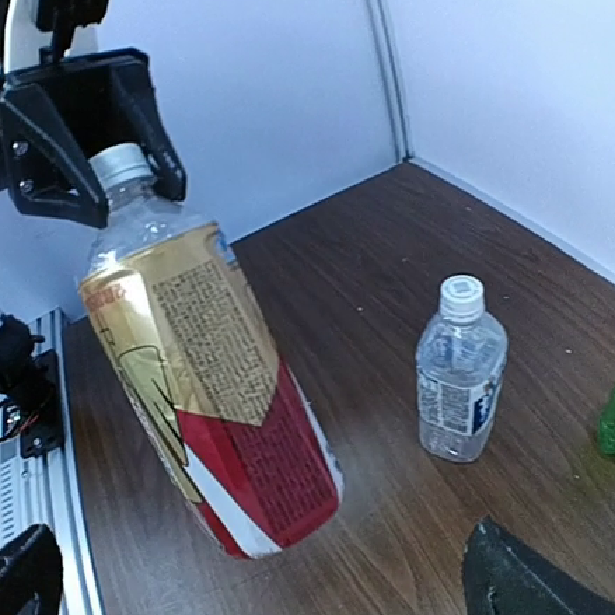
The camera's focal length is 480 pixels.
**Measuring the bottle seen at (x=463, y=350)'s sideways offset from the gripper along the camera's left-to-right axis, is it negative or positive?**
positive

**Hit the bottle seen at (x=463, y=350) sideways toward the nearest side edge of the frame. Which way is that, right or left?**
right

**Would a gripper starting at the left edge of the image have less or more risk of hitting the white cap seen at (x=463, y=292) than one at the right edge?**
less

